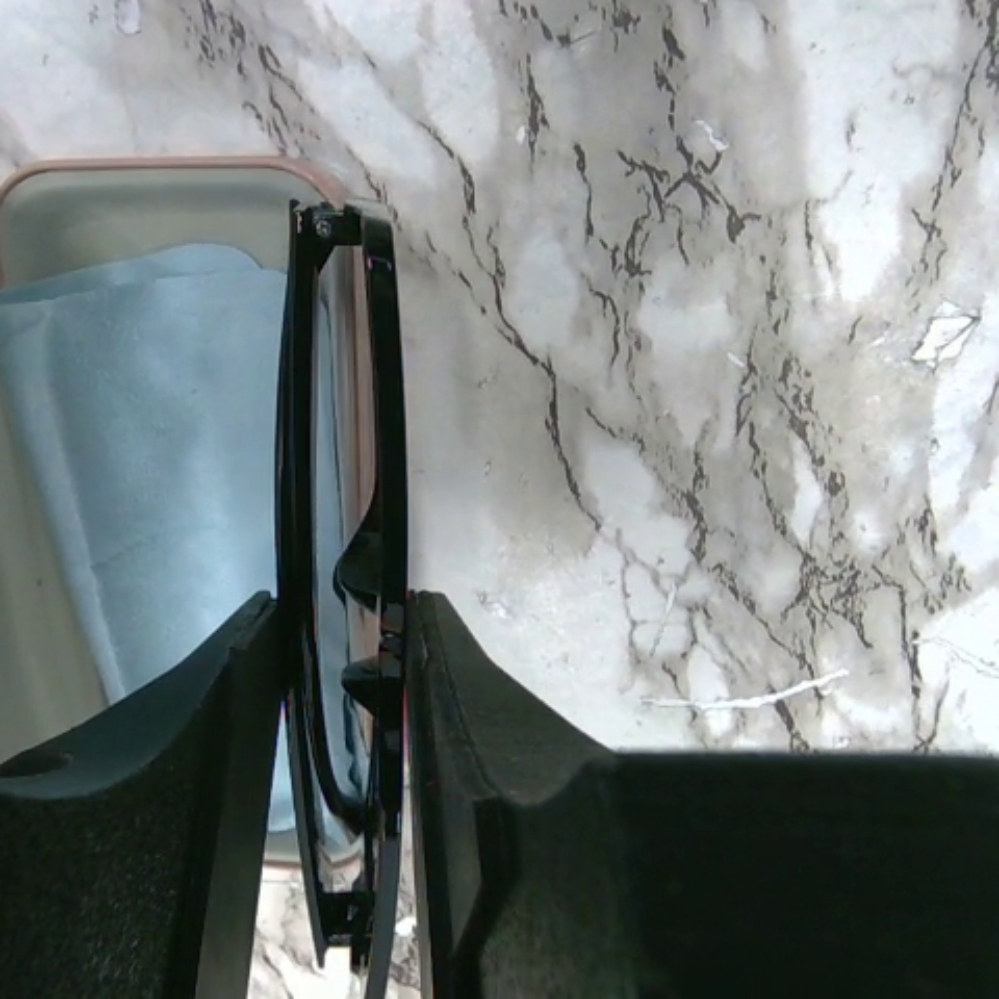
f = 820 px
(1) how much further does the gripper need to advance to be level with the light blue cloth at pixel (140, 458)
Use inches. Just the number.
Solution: 1.4
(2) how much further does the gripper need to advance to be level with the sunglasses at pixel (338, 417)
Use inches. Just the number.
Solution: 0.9
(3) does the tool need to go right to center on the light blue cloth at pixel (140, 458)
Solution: No
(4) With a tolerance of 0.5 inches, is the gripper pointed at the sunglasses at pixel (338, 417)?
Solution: No
